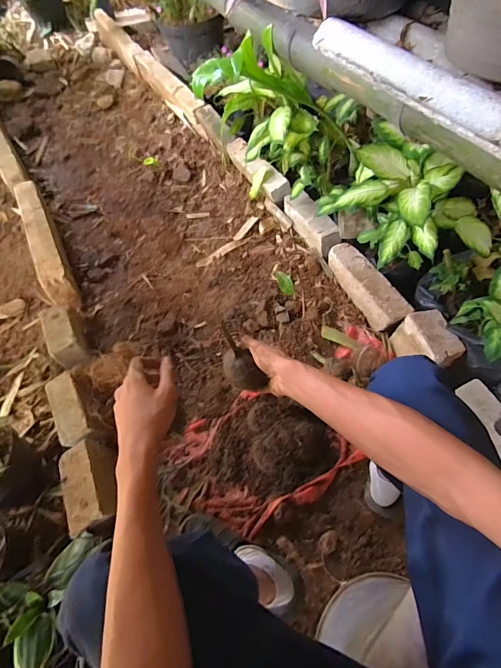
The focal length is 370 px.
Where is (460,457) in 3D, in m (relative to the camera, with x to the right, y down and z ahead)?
(0.204, 0.117, 0.356)

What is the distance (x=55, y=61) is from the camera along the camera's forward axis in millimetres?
1941

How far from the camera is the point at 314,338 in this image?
107.4 centimetres

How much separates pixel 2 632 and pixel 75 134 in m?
1.792

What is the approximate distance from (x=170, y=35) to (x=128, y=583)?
2.204m

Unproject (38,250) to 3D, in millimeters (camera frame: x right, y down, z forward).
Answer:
(-661, -271, 1189)

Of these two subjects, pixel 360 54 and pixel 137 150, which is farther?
pixel 137 150

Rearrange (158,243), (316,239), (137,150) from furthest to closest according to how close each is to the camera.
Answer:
(137,150), (158,243), (316,239)

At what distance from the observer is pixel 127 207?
4.739 feet

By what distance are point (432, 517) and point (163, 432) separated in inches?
12.99

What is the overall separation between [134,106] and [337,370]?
1.664m

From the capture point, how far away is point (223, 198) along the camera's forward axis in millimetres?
1419

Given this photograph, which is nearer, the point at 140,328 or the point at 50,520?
the point at 50,520

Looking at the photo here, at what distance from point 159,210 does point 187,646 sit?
4.435 ft

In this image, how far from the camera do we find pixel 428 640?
0.434 metres

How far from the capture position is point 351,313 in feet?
3.529

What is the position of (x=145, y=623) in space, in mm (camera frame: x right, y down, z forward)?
(-88, 244, 349)

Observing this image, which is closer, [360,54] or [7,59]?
[360,54]

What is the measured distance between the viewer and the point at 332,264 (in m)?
1.088

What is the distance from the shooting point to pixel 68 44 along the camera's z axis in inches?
78.64

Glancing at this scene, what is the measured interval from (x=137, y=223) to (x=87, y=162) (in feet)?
1.475

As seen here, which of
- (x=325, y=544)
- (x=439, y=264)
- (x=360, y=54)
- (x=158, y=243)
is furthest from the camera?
(x=158, y=243)

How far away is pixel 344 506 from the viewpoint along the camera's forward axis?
0.825 meters
